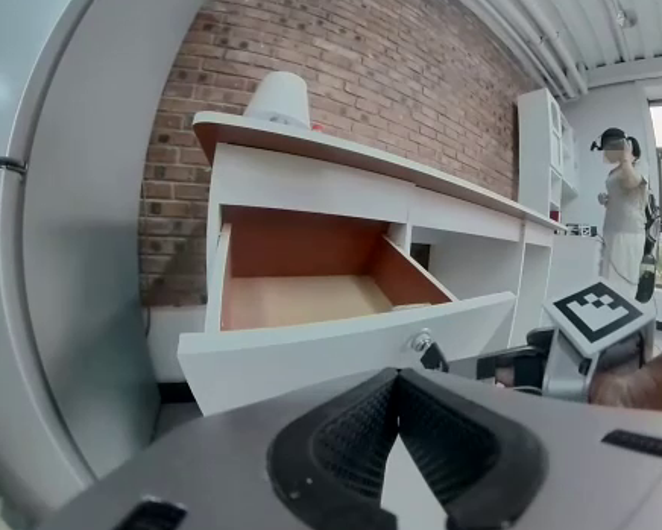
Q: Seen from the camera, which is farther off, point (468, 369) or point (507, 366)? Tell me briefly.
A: Probably point (468, 369).
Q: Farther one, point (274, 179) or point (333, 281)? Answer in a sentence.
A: Point (333, 281), it's more distant.
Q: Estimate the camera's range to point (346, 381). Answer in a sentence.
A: I'd say 3.7 in.
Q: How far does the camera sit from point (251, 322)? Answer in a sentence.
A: It's about 12.5 in away.
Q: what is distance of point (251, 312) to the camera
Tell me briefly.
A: About 13.1 in.
